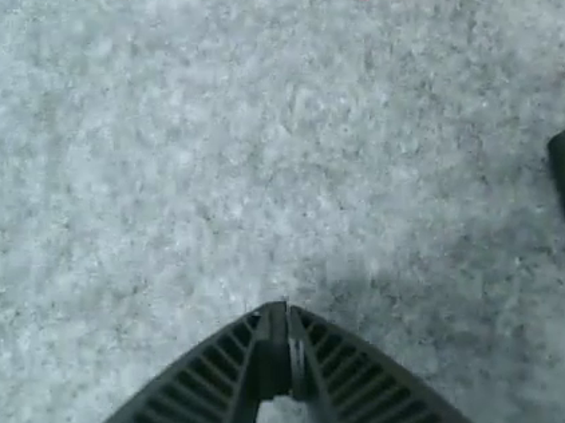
- what is distance of the surface at [414, 396] to the camera
1) 3.6 cm
2) 9.2 cm
3) 14.9 cm
4) 5.7 cm
- 2
- Along the viewing direction, how far away is the surface at [14, 63]?
1) 33.7 cm
2) 20.2 cm
3) 56.4 cm
- 2
- Pick the nearer of the surface at [247, 388] and the surface at [114, 126].
1) the surface at [247, 388]
2) the surface at [114, 126]
- 1
- In three-dimensional space, how far apart are the surface at [529, 20] and the surface at [114, 126]?
1) 5.2 cm
2) 8.3 cm
3) 13.3 cm
4) 3.3 cm
- 3
- How far do you reckon the surface at [247, 388] is from the surface at [414, 396]?
1) 2.7 cm
2) 4.3 cm
- 1
- how far the surface at [236, 234] from the surface at [14, 63]
1) 15.5 cm
2) 9.5 cm
- 2
- From this vantage point, how far off is the surface at [529, 20]?
1) 9.5 cm
2) 18.5 cm
- 2
